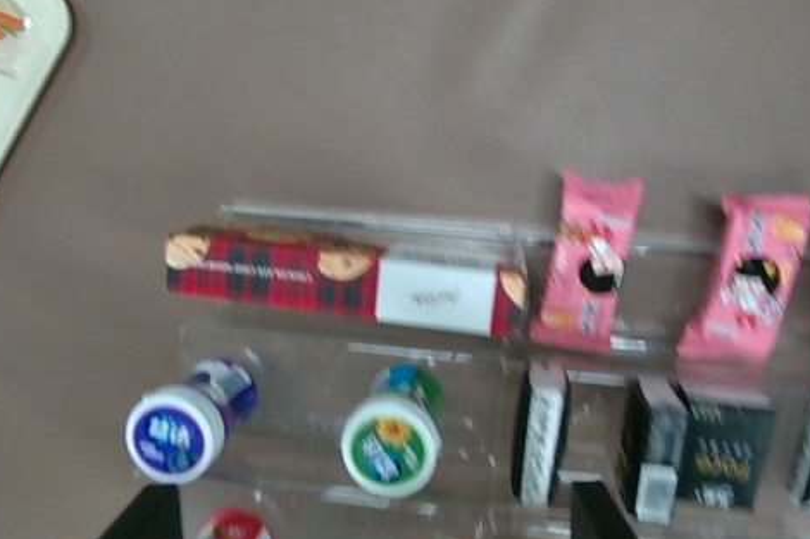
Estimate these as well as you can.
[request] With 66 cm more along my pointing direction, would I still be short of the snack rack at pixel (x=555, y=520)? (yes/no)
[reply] No
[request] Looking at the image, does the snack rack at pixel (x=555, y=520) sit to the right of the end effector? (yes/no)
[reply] Yes
